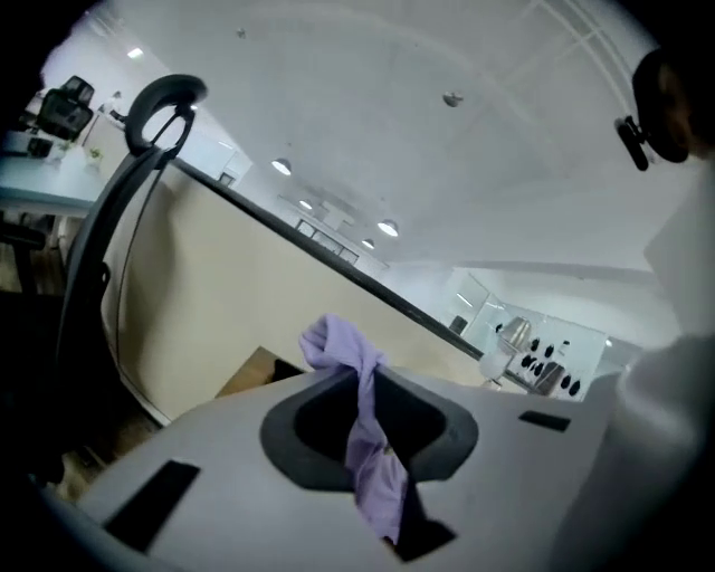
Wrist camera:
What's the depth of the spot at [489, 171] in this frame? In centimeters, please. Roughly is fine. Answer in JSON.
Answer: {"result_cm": 198}
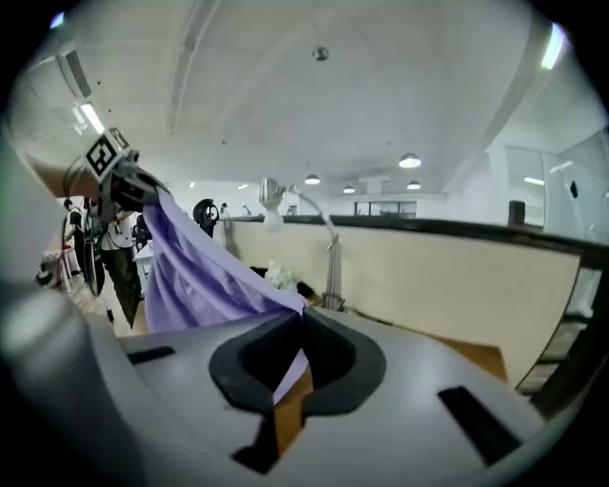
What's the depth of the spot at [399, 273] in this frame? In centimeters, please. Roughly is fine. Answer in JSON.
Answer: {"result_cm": 32}
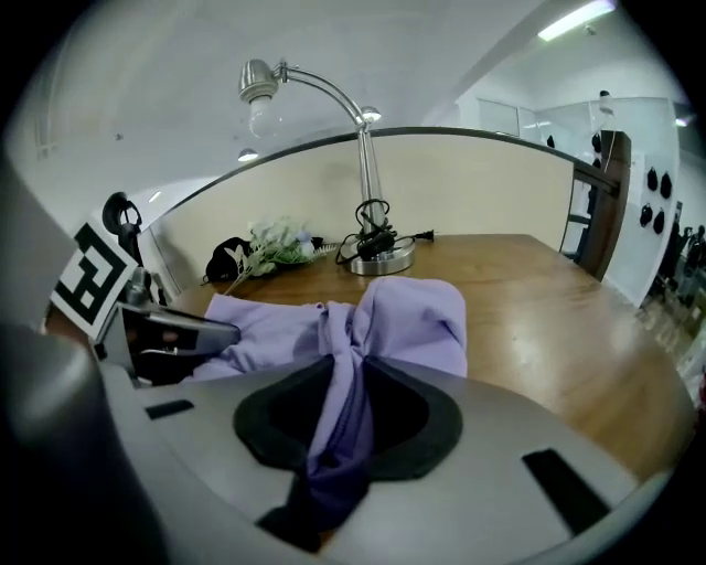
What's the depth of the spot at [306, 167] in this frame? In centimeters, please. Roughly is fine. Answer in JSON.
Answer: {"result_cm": 36}
